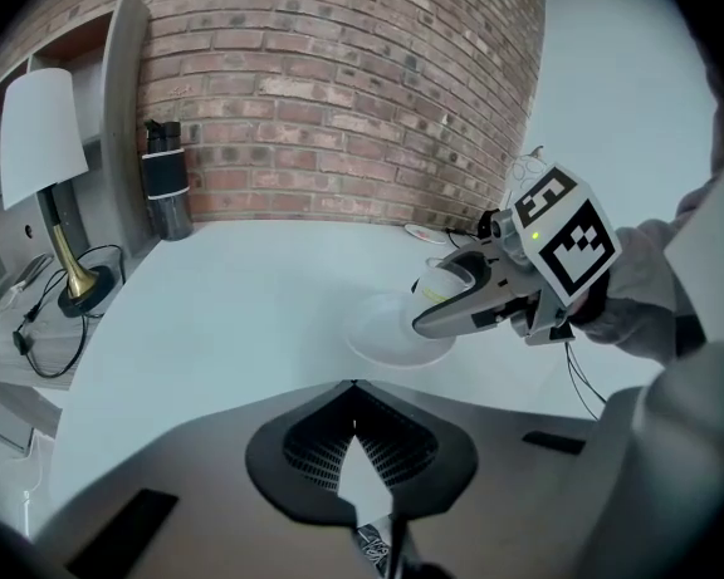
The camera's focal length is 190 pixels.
Question: Is the separation between pixel (391,319) and the camera under 0.5 m?
A: No
B: Yes
Answer: B

Question: camera to pixel (235,352) distance pls
A: 0.328 m
B: 0.630 m
C: 0.171 m
D: 1.210 m
Answer: C

Question: how far away is pixel (407,274) from pixel (234,145)
A: 0.501 m
B: 0.962 m
Answer: A

